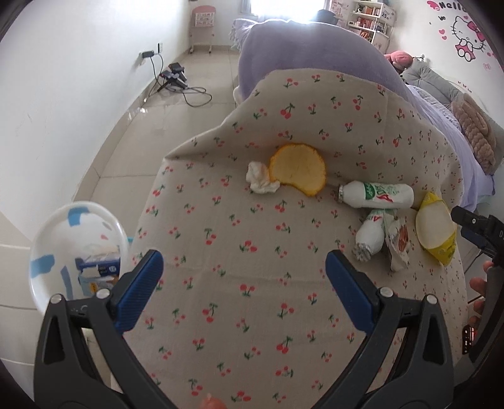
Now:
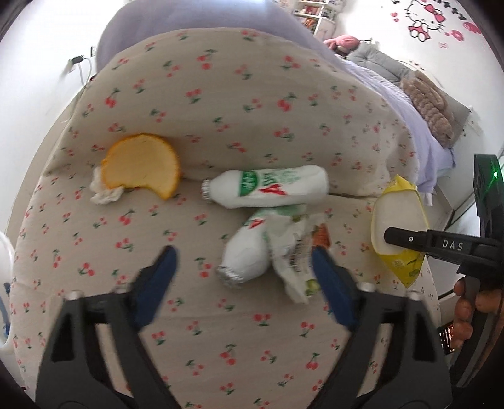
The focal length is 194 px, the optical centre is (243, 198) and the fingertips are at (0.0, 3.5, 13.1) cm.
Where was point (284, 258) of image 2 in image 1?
[391, 241]
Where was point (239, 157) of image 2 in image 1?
[361, 172]
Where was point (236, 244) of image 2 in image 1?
[367, 230]
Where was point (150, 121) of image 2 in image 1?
[316, 137]
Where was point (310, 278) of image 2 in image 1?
[404, 255]
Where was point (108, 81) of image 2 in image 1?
[281, 95]
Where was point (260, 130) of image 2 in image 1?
[381, 157]
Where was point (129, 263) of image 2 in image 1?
[288, 242]
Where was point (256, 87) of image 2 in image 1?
[383, 128]
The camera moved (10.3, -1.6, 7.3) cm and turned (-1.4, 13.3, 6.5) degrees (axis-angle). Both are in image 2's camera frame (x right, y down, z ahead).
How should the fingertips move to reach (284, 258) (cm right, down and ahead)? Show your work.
Same point in image 1: (391, 241)
Lens distortion: too large to triangulate
Estimated depth ≈ 13.7 cm
Right of the camera ≈ 3.0 cm
Down from the camera ≈ 4.5 cm
From the fingertips = (right, down, depth) − fingertips = (3.0, 4.5, 13.7) − (0.0, 3.5, 13.1) = (3.0, 1.0, 0.6) cm
Between the fingers? maybe
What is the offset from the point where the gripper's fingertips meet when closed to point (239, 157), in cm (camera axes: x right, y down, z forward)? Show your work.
Same point in image 1: (361, 172)
Lens distortion: too large to triangulate
Estimated depth ≈ 18.8 cm
Right of the camera = (x − centre x) × depth ÷ focal length = (239 − 243) × 18.8 ÷ 194 = -0.4 cm
Down from the camera = (y − centre y) × depth ÷ focal length = (157 − 198) × 18.8 ÷ 194 = -4.0 cm
From the fingertips = (right, down, depth) − fingertips = (-0.4, -4.0, 18.8) − (0.0, 3.5, 13.1) = (-0.4, -7.5, 5.7) cm
Between the fingers? no
